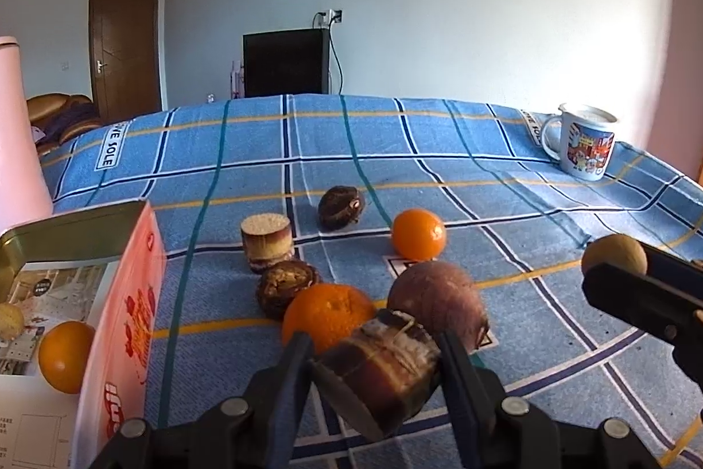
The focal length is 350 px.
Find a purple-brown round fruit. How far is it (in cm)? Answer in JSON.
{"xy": [437, 292], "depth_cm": 14.5}
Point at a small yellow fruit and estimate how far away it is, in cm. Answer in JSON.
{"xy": [621, 250], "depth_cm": 10.7}
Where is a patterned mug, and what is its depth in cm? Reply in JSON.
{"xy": [586, 128], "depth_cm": 39.7}
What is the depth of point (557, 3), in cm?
86.7
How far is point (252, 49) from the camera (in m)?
1.748
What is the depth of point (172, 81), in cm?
320.7
